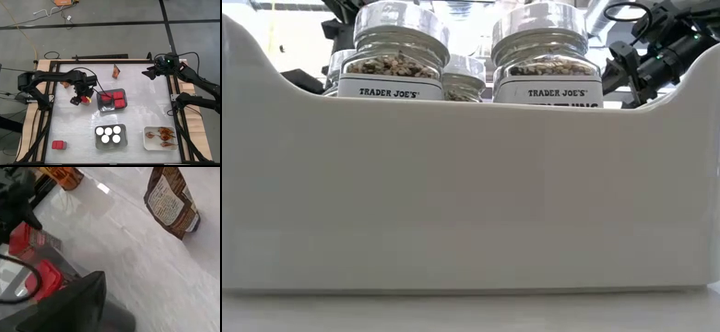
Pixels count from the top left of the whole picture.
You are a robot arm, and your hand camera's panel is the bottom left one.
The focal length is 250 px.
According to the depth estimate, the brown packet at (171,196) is 12.3 in from the camera.
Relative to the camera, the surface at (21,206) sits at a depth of 17.2 in.
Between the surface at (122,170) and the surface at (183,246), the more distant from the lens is the surface at (122,170).
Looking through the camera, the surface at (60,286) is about 14.2 in away.
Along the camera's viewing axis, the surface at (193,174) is 16.0 in out.
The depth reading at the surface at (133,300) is 14.5 in.
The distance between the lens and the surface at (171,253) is 14.2 in.
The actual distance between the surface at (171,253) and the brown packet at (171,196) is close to 3.6 in.
